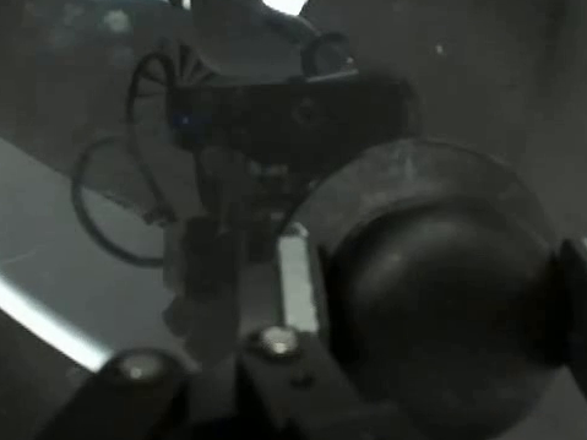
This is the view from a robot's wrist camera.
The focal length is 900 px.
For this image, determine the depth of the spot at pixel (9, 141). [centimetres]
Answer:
21.1 cm.
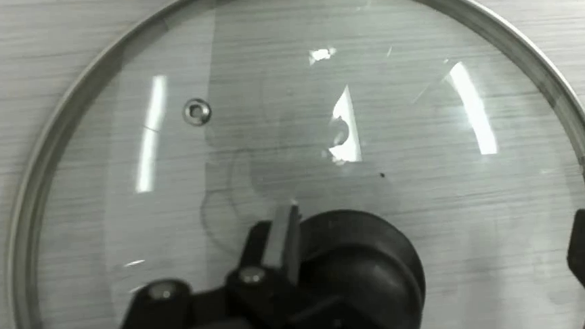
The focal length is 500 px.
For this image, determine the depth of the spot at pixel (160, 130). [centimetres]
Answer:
21.5 cm.
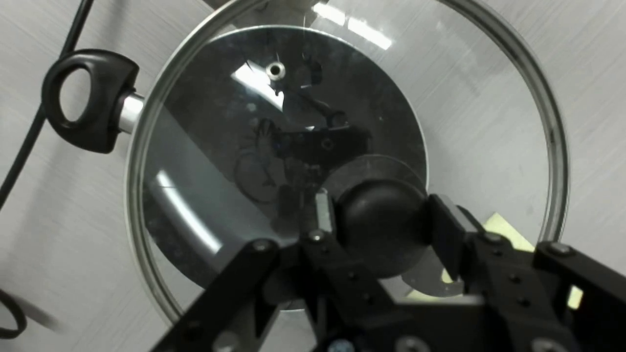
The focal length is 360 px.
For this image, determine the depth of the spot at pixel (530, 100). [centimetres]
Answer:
38.8 cm.
